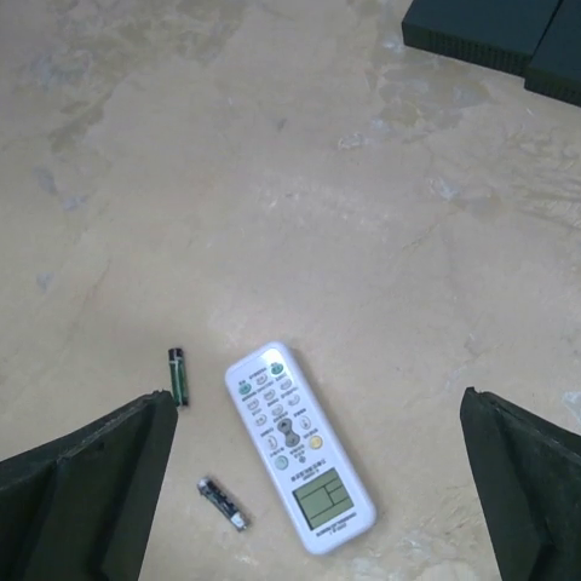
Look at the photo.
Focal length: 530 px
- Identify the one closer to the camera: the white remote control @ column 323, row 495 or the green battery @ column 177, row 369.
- The white remote control, I think.
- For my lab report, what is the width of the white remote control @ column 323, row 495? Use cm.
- It's about 4.8 cm across.
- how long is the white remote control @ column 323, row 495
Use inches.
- Roughly 5.1 in at its longest.
